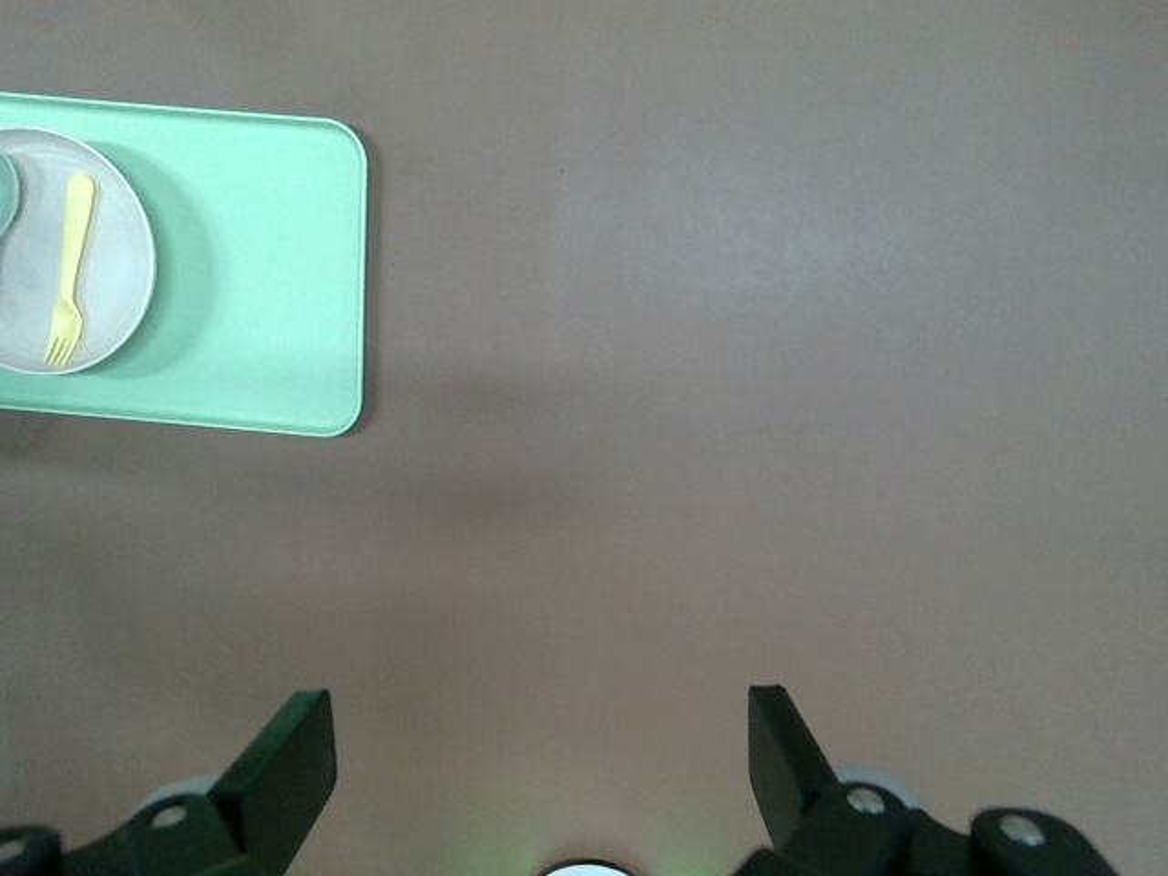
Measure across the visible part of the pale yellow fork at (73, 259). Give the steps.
Actual size ~ 16.8 cm
Edges: (60, 368), (85, 174)
Size in the image = sqrt((85 - 60)**2 + (368 - 174)**2) = 196 px
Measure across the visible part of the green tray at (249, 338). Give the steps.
Actual size ~ 26.8 cm
Edges: (167, 422), (192, 111)
Size in the image = sqrt((192 - 167)**2 + (422 - 111)**2) = 312 px
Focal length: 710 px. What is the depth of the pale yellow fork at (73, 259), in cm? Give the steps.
Depth = focal length * actual size / size in the image = 710 * 16.8 / 196 = 60.9 cm
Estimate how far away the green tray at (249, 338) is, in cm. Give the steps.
Depth = focal length * actual size / size in the image = 710 * 26.8 / 312 = 61.0 cm
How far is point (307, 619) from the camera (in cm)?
66.9
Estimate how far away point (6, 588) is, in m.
0.677
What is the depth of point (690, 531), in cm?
63.3
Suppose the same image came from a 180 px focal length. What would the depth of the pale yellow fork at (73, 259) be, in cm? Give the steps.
Depth = focal length * actual size / size in the image = 180 * 16.8 / 196 = 15.4 cm
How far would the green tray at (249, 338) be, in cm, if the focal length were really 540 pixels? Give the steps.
Depth = focal length * actual size / size in the image = 540 * 26.8 / 312 = 46.4 cm
